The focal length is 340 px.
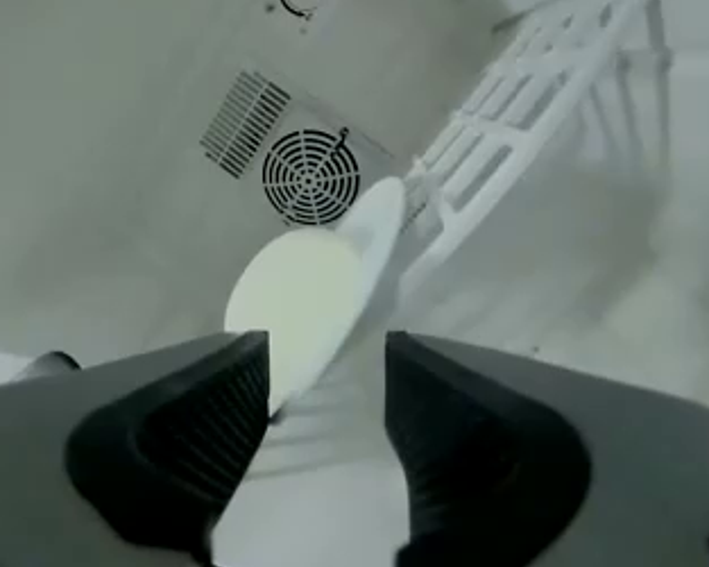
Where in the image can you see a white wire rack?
(531, 103)

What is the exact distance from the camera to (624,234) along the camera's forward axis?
0.24 m

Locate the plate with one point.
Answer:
[300, 291]

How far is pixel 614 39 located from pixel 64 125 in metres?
0.29

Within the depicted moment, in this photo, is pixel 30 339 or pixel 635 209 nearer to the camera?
pixel 30 339

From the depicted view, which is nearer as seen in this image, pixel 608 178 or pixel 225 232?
pixel 608 178

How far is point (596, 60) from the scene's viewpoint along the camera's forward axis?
0.266 ft

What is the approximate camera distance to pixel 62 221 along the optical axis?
21.6 cm

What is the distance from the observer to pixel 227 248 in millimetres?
310

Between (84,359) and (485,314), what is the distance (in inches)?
12.61

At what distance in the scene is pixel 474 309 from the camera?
0.30 meters

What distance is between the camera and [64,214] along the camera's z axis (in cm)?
21.5

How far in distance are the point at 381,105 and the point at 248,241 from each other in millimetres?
169

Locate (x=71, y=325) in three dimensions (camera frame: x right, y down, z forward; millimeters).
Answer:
(-211, 46, 222)

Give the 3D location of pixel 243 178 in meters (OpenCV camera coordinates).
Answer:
(-0.095, -0.087, 0.272)

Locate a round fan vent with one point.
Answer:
[309, 175]

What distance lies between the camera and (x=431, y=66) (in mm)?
217

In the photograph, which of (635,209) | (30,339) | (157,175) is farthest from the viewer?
(157,175)

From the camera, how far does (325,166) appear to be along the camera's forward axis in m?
0.26

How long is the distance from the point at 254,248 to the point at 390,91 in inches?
7.18
